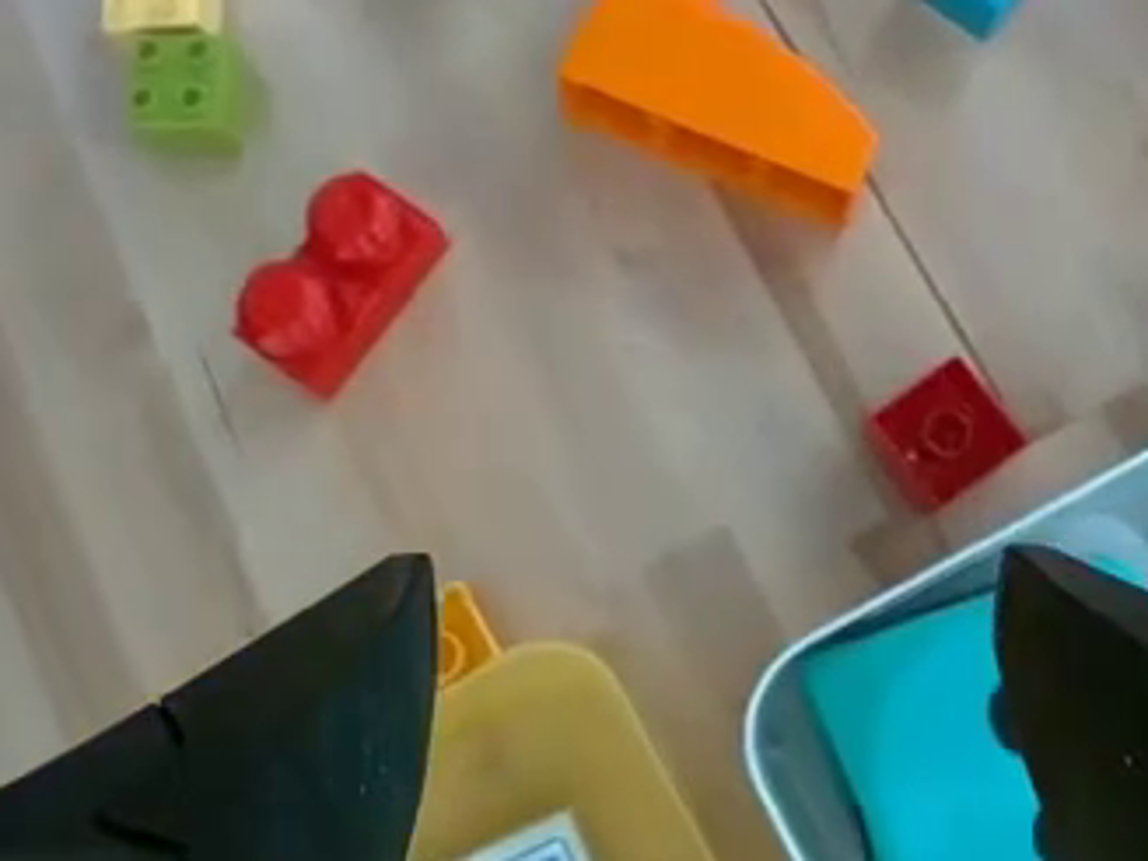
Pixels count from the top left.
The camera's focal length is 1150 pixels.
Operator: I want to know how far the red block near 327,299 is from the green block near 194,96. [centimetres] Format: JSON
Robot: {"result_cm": 8.7}
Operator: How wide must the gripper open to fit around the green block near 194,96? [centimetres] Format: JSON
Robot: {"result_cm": 3.8}
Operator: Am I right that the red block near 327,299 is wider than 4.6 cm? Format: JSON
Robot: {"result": false}
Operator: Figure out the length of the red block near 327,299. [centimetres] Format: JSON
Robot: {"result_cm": 6.0}
